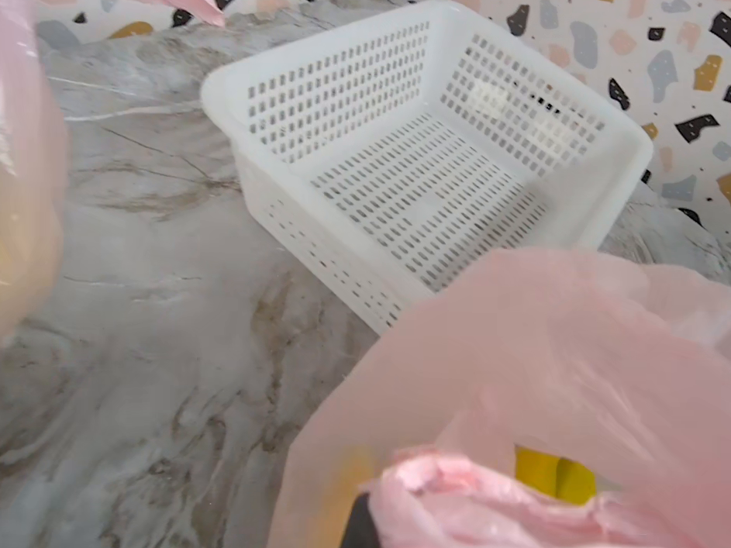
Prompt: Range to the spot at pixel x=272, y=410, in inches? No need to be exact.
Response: 13 in

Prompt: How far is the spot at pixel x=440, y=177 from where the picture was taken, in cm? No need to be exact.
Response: 51 cm

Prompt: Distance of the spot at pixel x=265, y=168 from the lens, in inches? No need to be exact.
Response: 12 in

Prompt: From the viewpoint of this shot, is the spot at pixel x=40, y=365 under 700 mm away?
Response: yes

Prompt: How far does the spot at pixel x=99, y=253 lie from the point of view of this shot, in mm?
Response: 363 mm

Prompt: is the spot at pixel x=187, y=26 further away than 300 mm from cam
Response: yes

